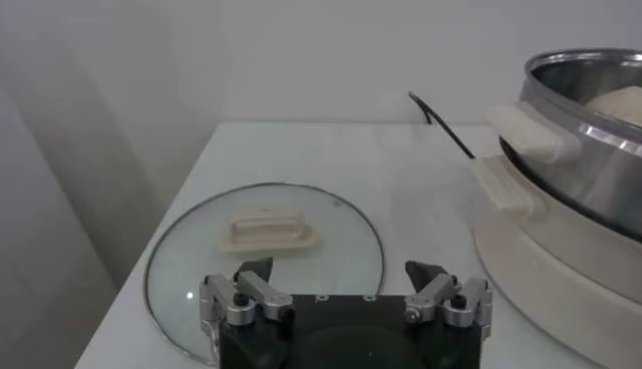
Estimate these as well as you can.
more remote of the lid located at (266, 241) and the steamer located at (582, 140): The lid
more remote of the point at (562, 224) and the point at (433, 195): The point at (433, 195)
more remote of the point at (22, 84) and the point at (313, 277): The point at (22, 84)
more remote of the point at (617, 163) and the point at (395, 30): The point at (395, 30)
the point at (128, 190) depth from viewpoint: 31 inches
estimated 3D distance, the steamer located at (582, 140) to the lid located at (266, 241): 12 inches
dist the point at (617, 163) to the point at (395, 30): 18 inches
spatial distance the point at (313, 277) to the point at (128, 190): 24 inches
